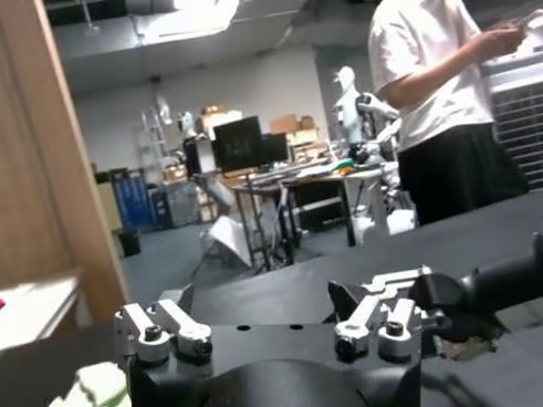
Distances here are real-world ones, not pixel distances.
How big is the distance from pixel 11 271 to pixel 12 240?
0.371ft

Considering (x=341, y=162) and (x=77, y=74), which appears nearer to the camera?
(x=341, y=162)

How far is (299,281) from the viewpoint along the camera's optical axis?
62.1cm

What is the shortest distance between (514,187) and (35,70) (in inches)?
57.37

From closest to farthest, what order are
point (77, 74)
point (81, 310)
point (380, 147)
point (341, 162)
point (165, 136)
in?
point (81, 310) < point (341, 162) < point (380, 147) < point (77, 74) < point (165, 136)

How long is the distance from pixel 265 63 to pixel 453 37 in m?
6.98

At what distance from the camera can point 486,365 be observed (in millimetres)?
338

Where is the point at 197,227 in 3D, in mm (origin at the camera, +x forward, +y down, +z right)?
(6043, 398, -1249)

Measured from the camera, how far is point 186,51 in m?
6.68

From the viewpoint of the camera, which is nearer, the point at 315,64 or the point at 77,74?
the point at 77,74

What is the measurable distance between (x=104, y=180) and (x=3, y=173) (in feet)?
22.52

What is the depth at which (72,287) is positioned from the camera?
975 mm

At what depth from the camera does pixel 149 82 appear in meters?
7.46

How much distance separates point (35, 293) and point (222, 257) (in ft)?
9.36

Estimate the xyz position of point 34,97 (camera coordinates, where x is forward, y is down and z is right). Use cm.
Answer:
(110.4, -33.6, -75.3)

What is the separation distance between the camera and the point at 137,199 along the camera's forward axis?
7.71 metres

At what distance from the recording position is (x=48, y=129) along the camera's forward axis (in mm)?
1110

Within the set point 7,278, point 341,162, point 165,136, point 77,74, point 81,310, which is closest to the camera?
point 81,310

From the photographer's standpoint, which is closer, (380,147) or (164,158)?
(380,147)

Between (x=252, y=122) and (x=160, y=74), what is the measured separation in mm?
6016

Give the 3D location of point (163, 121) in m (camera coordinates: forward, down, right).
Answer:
(7.582, -1.745, -2.305)

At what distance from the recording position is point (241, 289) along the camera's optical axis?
2.096 feet

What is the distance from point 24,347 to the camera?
22.60 inches
